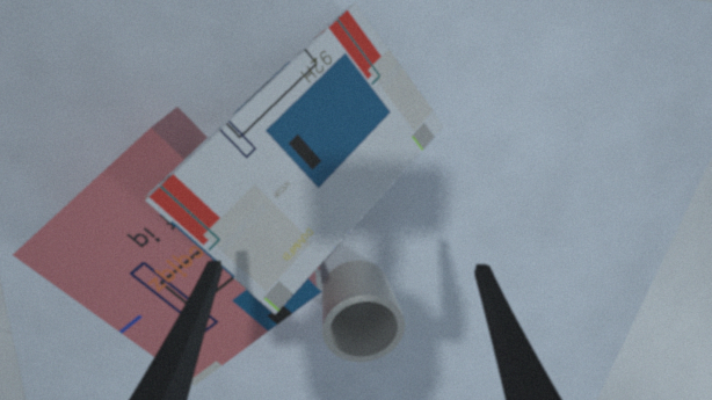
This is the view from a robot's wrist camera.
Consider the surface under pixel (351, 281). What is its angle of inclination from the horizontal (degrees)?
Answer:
87°
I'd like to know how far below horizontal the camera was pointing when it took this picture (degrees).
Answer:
66°
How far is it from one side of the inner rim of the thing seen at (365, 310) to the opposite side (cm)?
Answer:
3.9 centimeters
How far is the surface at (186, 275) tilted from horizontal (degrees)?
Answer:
0°
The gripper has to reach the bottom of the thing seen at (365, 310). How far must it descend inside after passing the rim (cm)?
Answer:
3.4 centimeters
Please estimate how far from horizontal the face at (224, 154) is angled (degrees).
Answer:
25°
